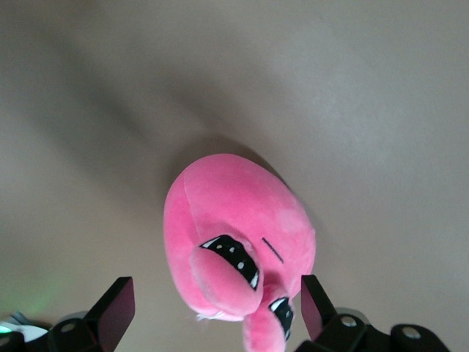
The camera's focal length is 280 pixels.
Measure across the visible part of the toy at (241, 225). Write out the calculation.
Real span: about 15.4 cm
Edge pixels: (210, 318), (261, 168)
Apparent span = sqrt((261 - 210)^2 + (318 - 168)^2) = 158 px
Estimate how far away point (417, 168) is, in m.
0.325
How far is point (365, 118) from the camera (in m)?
0.316
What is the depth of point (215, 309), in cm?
25.4
